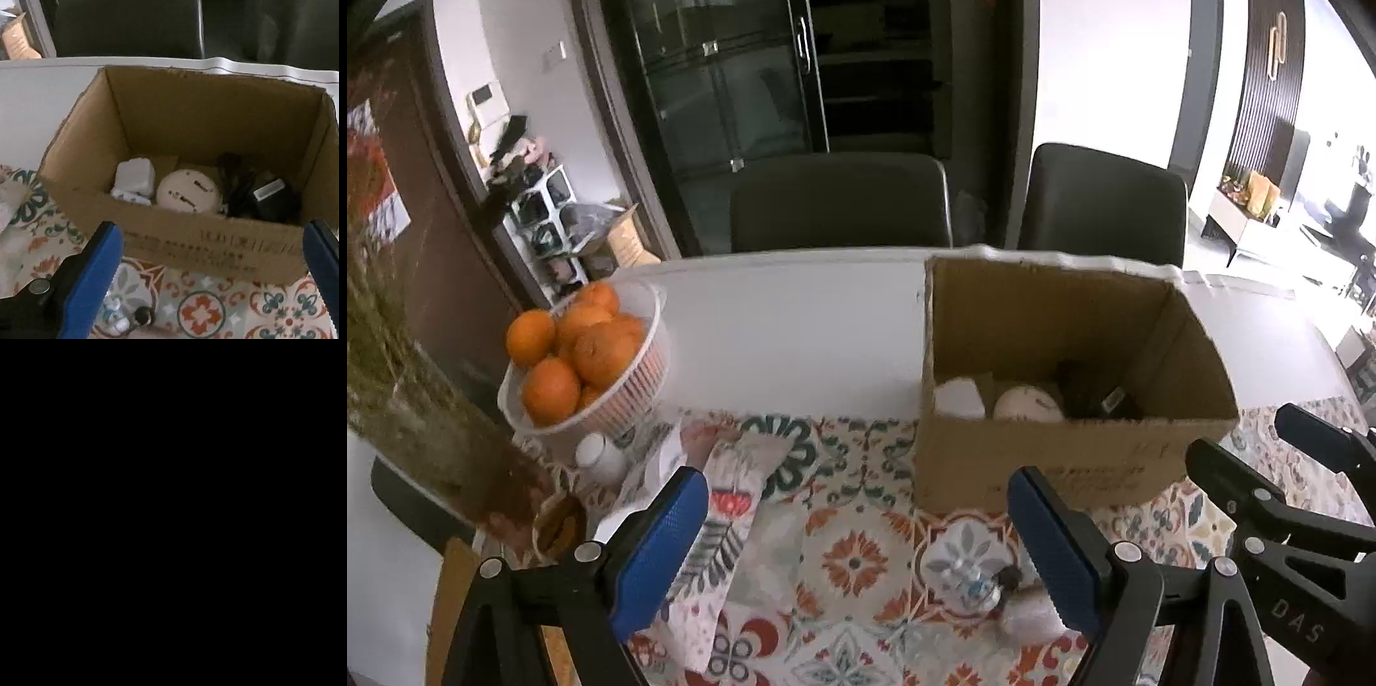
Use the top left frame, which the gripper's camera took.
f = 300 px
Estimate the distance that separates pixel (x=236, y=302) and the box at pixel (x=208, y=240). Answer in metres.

0.119 metres

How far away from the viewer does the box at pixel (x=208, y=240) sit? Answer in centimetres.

22.3 centimetres

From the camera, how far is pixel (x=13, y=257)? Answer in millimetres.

353 millimetres

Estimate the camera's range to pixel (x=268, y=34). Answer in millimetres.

1484 millimetres

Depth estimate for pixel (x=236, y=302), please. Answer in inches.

11.5 inches

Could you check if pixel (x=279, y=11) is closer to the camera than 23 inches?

no

